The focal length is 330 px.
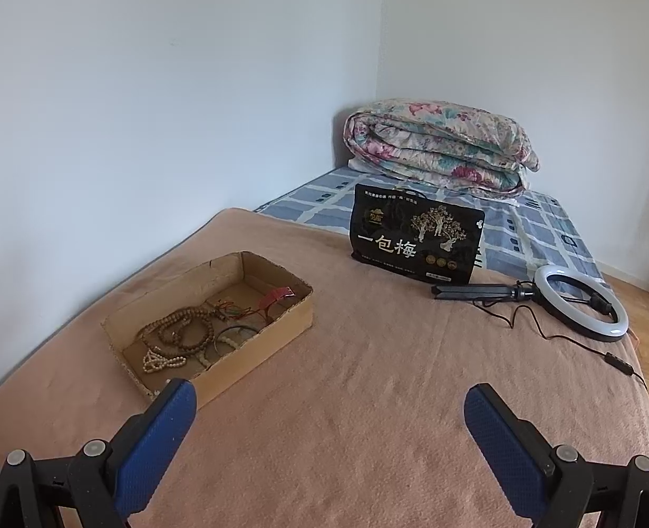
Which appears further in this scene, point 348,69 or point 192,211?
point 348,69

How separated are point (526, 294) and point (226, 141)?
2.433ft

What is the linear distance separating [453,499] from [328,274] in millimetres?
425

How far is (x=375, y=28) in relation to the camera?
1.298 m

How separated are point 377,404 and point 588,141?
1.676 m

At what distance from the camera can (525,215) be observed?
1.030 meters

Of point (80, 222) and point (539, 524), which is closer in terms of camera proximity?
point (539, 524)

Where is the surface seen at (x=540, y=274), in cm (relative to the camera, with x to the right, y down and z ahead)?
(46.0, 1.5, 58.2)

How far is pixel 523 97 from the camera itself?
47.79 inches

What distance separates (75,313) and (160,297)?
0.715ft

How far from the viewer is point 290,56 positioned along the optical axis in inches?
32.58

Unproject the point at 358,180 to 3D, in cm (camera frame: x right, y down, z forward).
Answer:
(12.4, -31.2, 117.4)

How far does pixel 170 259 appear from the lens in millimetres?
606

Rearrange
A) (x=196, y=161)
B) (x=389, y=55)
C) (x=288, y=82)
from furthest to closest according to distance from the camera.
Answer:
(x=389, y=55) > (x=288, y=82) > (x=196, y=161)

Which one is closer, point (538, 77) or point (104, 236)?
point (104, 236)

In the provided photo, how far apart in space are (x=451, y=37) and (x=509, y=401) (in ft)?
5.311

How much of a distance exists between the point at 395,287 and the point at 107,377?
1.589ft

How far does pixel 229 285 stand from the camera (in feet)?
1.730

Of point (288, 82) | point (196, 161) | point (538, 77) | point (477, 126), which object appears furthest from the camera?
point (538, 77)

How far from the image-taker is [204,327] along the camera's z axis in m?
0.444

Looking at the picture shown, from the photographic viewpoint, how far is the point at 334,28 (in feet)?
3.208

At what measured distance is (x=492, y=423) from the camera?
8.3 centimetres

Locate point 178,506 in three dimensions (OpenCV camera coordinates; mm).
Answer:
(-145, 234, 227)
